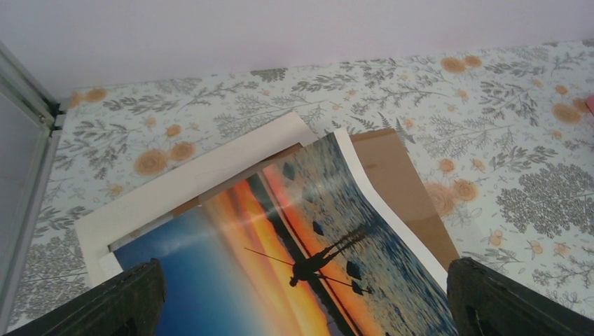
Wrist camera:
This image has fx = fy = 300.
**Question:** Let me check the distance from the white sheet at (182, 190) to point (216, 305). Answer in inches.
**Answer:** 5.6

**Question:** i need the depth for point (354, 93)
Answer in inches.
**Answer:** 18.3

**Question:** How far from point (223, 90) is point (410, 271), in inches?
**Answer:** 13.9

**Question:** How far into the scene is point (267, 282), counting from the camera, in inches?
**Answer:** 12.3

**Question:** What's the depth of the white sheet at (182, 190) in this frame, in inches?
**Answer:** 14.5

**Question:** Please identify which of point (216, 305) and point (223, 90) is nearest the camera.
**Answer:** point (216, 305)

